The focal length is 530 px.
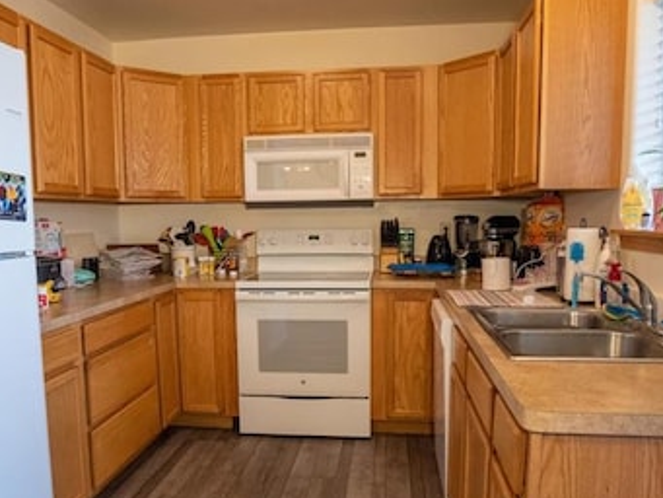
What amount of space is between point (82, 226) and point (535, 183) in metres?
2.56

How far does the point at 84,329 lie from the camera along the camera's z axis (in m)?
2.13

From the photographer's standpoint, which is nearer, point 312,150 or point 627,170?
point 627,170

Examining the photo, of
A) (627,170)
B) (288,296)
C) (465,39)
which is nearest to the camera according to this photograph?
(627,170)

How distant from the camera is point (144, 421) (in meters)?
2.62

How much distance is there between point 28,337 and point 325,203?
2.23m

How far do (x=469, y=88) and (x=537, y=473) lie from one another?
96.9 inches

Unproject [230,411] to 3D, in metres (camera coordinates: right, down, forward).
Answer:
(-0.59, 0.94, 3.01)

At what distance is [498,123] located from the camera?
9.50ft

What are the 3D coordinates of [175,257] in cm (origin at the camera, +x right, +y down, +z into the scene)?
(-94, 6, 320)

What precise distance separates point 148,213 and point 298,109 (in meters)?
1.27

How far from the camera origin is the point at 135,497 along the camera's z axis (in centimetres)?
231

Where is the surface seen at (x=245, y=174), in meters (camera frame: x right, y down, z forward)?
(-0.52, -0.44, 3.24)

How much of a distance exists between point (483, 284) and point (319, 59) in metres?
1.83

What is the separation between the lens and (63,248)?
2878 millimetres

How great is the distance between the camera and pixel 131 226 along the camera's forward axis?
3.69 m

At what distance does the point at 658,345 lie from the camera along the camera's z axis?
1528 mm

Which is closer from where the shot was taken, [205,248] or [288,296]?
[288,296]

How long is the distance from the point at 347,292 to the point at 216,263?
3.17 feet

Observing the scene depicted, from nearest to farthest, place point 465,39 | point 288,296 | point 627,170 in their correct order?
point 627,170
point 288,296
point 465,39

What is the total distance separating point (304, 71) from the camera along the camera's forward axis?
3268 mm

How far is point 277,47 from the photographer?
3.55m
